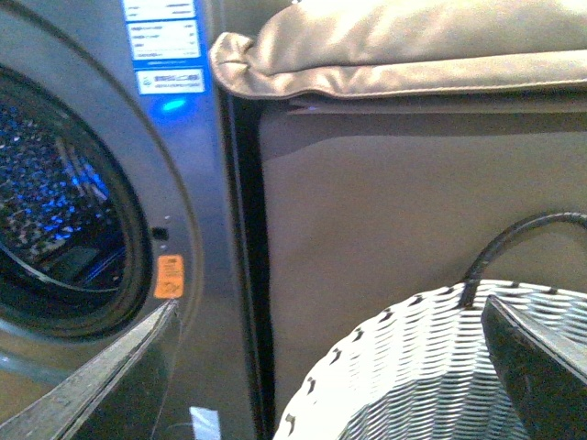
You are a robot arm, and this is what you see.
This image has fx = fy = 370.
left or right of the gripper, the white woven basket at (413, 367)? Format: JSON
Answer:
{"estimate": "right"}
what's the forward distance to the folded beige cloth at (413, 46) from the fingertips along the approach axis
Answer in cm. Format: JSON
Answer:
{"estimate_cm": 24.7}
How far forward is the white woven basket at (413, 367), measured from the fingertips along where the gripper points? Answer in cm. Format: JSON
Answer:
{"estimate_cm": 18.1}
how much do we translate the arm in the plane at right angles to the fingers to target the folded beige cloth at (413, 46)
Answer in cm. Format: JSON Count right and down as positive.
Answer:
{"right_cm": 8.7, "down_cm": -4.8}
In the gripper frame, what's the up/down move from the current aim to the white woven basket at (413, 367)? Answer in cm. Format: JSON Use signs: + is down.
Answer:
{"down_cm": 25.2}
